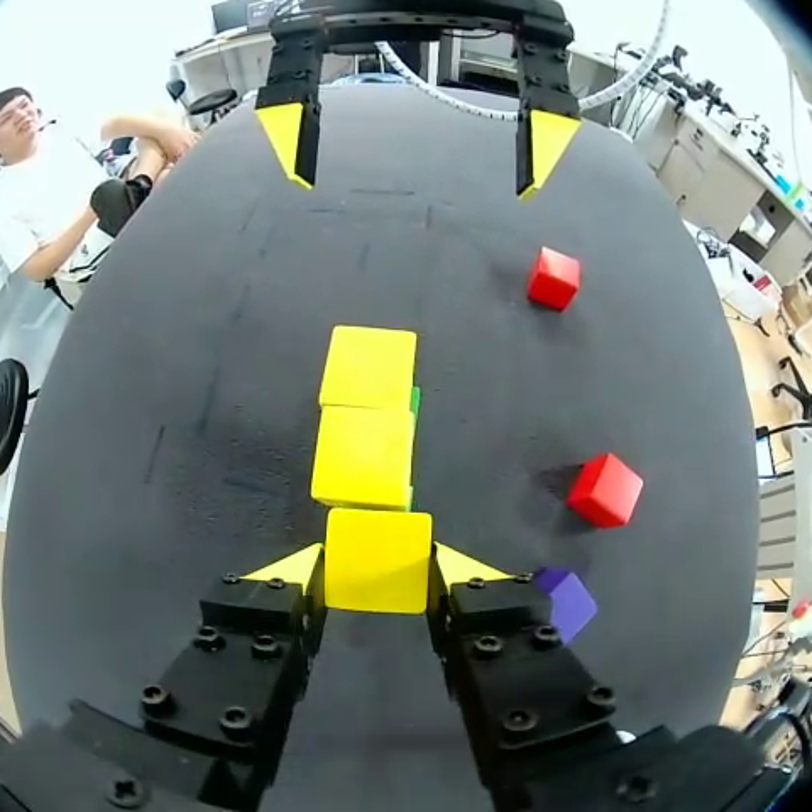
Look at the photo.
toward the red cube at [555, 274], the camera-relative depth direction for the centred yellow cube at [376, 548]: farther
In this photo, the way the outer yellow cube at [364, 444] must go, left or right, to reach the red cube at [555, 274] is right.
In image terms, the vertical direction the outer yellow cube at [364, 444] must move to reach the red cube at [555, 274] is up.
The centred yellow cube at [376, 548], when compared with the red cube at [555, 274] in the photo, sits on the left.
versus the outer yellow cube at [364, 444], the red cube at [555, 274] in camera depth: farther
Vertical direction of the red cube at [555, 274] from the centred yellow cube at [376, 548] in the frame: up
